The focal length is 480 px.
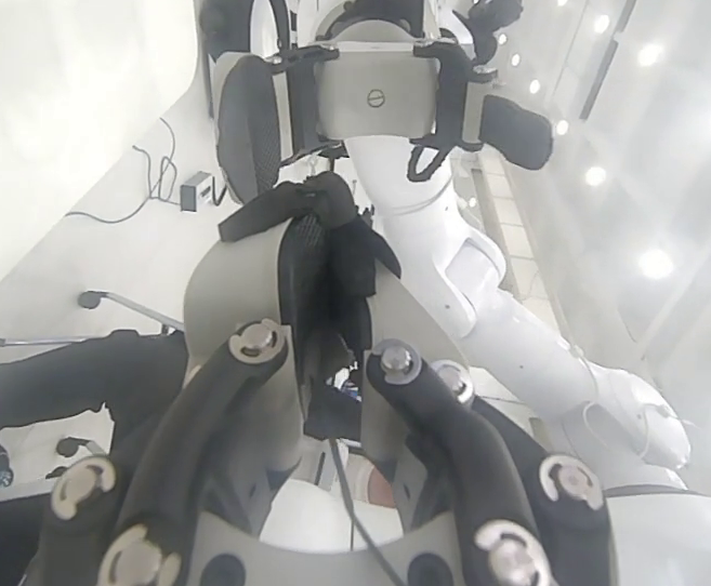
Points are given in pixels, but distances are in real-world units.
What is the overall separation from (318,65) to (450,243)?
1.038ft

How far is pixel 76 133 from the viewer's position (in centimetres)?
35.2

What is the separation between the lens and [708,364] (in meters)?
4.637

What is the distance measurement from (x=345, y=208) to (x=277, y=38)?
243.8 cm

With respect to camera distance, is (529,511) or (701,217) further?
(701,217)

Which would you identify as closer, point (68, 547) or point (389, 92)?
point (68, 547)

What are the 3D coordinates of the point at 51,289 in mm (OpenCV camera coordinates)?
(-894, -22, 1391)

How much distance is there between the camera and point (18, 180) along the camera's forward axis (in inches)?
11.96

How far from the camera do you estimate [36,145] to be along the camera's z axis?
0.314 m

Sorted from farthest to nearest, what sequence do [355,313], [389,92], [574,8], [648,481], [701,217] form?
[574,8] > [701,217] > [648,481] > [389,92] > [355,313]

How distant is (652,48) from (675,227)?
1.915 metres

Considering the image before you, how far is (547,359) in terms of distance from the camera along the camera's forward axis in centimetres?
56.8

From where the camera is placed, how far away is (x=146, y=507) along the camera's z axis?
2.66 inches

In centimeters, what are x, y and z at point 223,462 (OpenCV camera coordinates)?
(-2.1, 2.6, 7.9)

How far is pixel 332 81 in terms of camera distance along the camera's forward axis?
21.0cm

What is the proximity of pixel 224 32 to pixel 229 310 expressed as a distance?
231.2cm

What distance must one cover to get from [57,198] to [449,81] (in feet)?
0.983

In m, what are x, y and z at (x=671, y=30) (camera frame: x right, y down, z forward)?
(3.211, -2.703, 4.733)

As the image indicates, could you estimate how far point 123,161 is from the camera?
63.70 inches

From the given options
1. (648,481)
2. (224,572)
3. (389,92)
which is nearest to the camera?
(224,572)

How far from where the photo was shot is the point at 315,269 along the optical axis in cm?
12.1

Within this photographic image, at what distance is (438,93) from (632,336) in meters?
5.783

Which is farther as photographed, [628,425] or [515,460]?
[628,425]
